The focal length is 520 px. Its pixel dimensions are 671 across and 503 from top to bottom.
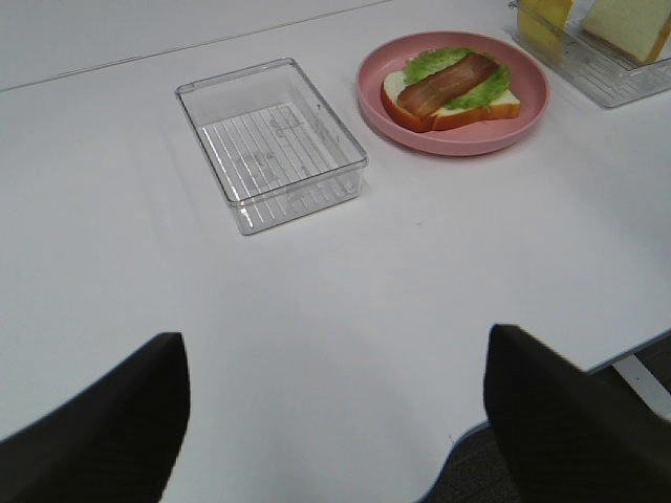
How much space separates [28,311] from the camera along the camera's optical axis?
420mm

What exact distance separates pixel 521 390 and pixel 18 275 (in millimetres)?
457

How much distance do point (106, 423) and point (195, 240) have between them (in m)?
0.397

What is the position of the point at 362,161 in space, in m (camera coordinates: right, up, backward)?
(0.026, 0.060, -0.460)

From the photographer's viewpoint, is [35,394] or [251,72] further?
[251,72]

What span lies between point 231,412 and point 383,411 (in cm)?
10.6

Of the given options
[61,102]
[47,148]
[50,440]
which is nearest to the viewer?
[50,440]

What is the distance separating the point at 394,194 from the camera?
50.3cm

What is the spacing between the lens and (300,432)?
13.93 inches

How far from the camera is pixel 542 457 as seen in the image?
0.094 meters

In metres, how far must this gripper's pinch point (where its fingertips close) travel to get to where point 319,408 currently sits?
0.262

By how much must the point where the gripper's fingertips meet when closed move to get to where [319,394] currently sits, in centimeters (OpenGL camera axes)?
(-1.0, -8.7, -25.1)

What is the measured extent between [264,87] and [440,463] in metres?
0.419

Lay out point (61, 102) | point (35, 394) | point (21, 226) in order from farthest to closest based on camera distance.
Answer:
point (61, 102)
point (21, 226)
point (35, 394)

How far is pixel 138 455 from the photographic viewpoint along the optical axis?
0.305 ft

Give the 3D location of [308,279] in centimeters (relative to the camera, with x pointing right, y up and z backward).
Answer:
(-2.1, -4.3, -43.8)

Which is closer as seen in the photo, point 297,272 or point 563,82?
point 297,272

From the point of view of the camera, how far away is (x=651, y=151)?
1.770 ft

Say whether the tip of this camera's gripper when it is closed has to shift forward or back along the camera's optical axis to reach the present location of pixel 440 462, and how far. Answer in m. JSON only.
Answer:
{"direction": "forward", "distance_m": 0.220}

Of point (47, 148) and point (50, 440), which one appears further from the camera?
point (47, 148)

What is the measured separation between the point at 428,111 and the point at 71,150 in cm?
37.7

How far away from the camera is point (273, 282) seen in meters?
0.436

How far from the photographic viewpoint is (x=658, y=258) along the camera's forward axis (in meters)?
0.448

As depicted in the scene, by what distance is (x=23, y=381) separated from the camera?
38.0 centimetres

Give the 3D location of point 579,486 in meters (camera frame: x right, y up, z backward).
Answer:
(0.038, -0.040, -0.081)

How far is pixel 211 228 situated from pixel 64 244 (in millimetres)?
128

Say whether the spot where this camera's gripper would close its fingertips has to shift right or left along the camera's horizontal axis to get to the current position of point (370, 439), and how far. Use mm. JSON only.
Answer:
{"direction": "right", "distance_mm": 25}
